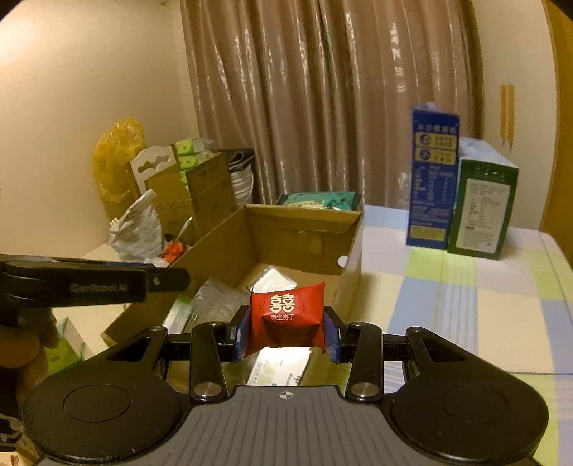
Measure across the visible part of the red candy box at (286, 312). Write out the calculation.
Real size: about 3.0 cm
Edge pixels: (285, 290), (288, 347)
Size in the image = sqrt((288 - 285)^2 + (347 - 290)^2) = 57 px
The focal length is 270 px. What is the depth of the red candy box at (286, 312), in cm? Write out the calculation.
Distance from the camera = focal length * real size / size in the image = 270 * 3.0 / 57 = 14.2 cm
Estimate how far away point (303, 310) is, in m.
0.133
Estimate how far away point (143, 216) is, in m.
1.039
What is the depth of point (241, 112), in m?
1.594
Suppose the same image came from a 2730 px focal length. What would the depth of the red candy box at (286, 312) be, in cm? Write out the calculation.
Distance from the camera = focal length * real size / size in the image = 2730 * 3.0 / 57 = 143.7 cm
